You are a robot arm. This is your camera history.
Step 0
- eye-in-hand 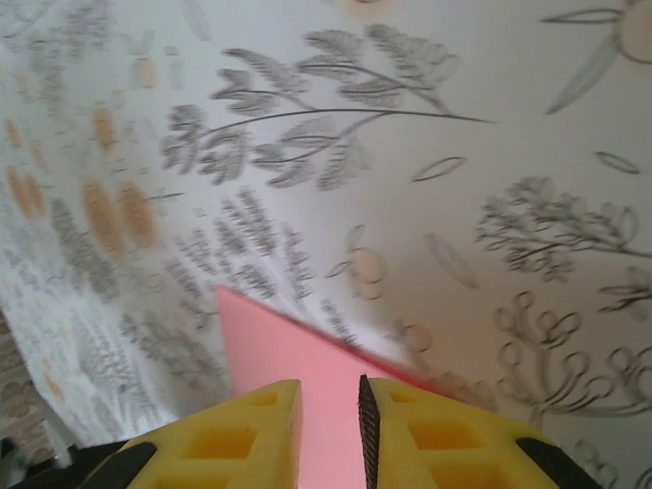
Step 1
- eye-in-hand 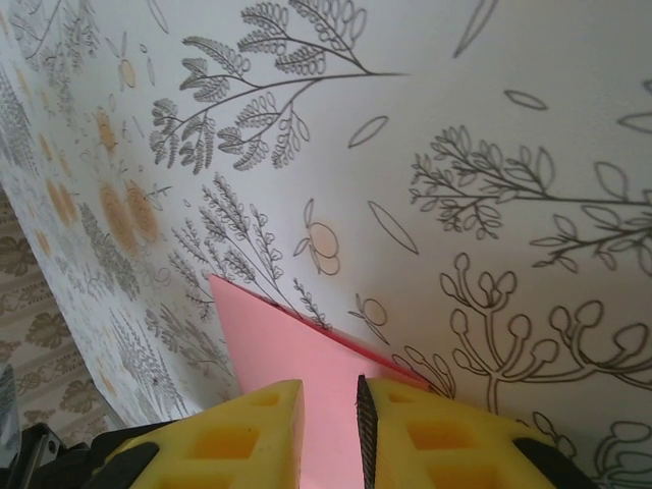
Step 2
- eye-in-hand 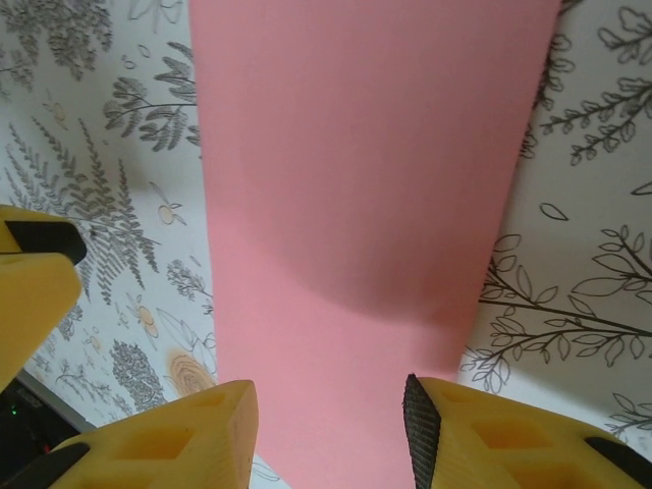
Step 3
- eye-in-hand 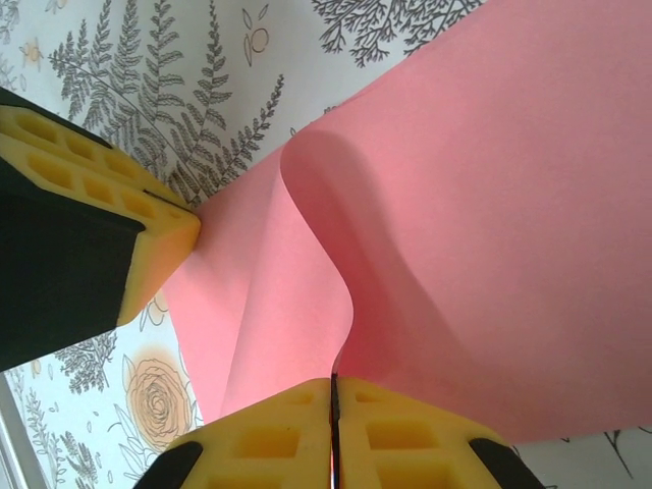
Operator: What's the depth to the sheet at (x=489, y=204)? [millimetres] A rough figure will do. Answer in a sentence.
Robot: Relative to the camera, the sheet at (x=489, y=204) sits at a depth of 92 mm.
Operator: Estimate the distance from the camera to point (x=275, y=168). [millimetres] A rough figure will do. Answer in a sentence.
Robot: Measured from the camera, point (x=275, y=168) is 124 mm away.
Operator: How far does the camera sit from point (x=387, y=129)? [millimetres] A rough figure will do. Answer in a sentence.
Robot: The camera sees point (x=387, y=129) at a depth of 105 mm.
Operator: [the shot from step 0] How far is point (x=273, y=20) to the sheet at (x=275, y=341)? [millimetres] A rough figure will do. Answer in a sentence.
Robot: The Euclidean distance from point (x=273, y=20) to the sheet at (x=275, y=341) measures 94 mm.
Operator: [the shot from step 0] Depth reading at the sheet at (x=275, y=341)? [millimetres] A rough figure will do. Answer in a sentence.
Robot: From where the picture was taken, the sheet at (x=275, y=341) is about 132 mm away.
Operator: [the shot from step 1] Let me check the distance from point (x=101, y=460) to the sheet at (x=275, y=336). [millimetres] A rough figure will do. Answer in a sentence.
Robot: distance from point (x=101, y=460) to the sheet at (x=275, y=336) is roughly 102 mm
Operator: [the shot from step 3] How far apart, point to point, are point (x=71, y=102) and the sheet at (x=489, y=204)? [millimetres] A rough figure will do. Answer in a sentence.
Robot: The straight-line distance between point (x=71, y=102) and the sheet at (x=489, y=204) is 191 mm.
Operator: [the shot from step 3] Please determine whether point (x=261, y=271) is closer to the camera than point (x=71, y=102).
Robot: Yep
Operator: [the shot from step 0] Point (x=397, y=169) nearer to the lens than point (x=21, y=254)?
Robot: Yep
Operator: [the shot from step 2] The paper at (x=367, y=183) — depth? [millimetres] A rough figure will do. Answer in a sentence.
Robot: The paper at (x=367, y=183) sits 101 mm from the camera.
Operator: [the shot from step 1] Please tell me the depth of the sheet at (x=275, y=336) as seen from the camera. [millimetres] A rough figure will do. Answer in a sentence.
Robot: The image puts the sheet at (x=275, y=336) at a depth of 129 mm.
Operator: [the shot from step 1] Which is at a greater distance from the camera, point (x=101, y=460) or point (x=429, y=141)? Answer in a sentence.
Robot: Ranking point (x=101, y=460) and point (x=429, y=141) by depth, the farther comes out as point (x=101, y=460).
